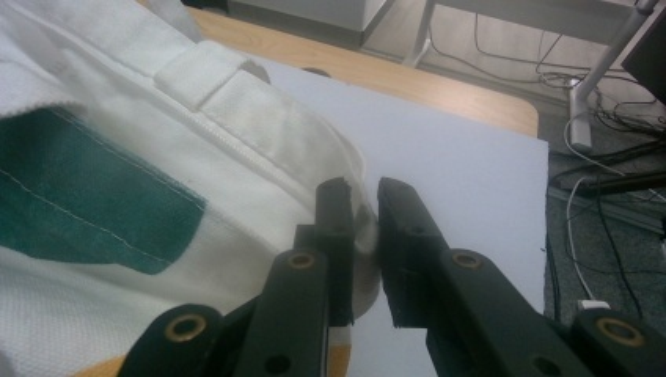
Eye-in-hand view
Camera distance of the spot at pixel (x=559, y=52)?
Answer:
1.740 meters
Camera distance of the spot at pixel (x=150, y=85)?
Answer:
0.160 meters
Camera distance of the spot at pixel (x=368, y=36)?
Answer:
1.722 meters
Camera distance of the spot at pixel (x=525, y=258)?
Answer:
0.227 meters
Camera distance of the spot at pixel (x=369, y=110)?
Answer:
0.323 meters
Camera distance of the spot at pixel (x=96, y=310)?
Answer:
0.163 meters
